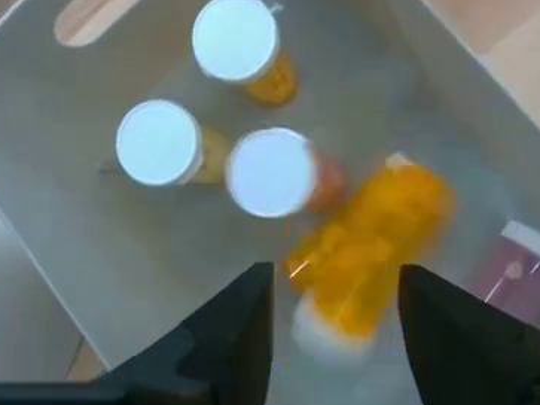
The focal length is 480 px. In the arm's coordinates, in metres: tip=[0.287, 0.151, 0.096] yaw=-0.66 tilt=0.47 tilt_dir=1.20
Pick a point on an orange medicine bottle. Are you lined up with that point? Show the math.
Orange medicine bottle: pixel (372, 231)
Going straight down, the gripper lands at: (349, 270)
Gap right in the picture ≈ 0.008 m
Gap up in the picture ≈ 0.015 m
Picture right, in the arm's axes = (cos(yaw), sin(yaw)) = (cos(-0.66), sin(-0.66)) = (0.790, -0.613)
Picture up, in the arm's axes = (-sin(yaw), cos(yaw)) = (0.613, 0.790)
Move = gap right · picture right + gap up · picture up = 0.008 · (0.790, -0.613) + 0.015 · (0.613, 0.790) = (0.016, 0.007) m
New position = tip + move = (0.287, 0.151) + (0.016, 0.007) = (0.303, 0.158) m
Distance to move = √(0.016² + 0.007²) = 0.017 m
Lined up (within 0.02 m)? 0.017 < 0.02, so yes
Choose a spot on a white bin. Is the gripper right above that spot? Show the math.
White bin: pixel (23, 104)
Going straight down, the gripper lands at: (349, 270)
Gap right in the picture ≈ -0.107 m
Gap up in the picture ≈ 0.056 m
Picture right, in the arm's axes = (cos(yaw), sin(yaw)) = (cos(-0.66), sin(-0.66)) = (0.790, -0.613)
Picture up, in the arm's axes = (-sin(yaw), cos(yaw)) = (0.613, 0.790)
Move = gap right · picture right + gap up · picture up = -0.107 · (0.790, -0.613) + 0.056 · (0.613, 0.790) = (-0.050, 0.110) m
New position = tip + move = (0.287, 0.151) + (-0.050, 0.110) = (0.237, 0.261) m
Distance to move = √((-0.050)² + 0.110²) = 0.121 m
Lined up (within 0.02 m)? 0.121 ≥ 0.02, so no
